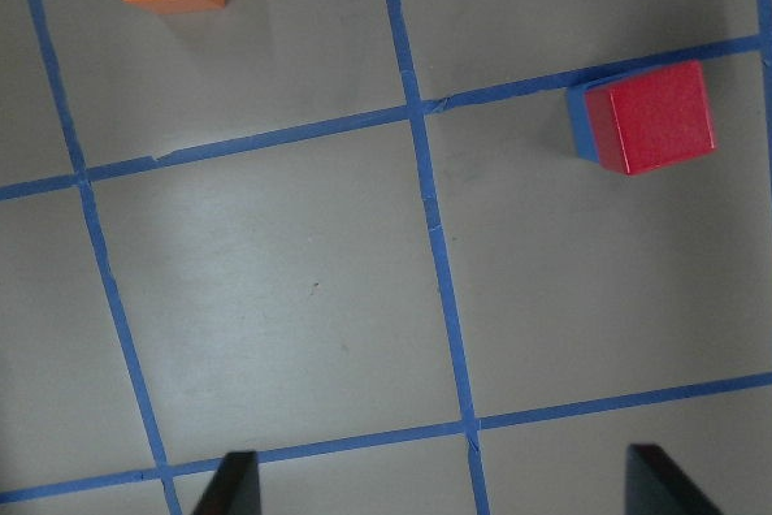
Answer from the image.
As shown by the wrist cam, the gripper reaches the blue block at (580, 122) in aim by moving up.
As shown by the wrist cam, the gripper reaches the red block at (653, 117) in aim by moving up.
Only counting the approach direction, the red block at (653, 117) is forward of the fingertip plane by 17.3 centimetres.
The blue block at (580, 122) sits 39.0 centimetres from the camera.
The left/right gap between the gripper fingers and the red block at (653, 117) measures 12.5 centimetres to the right.
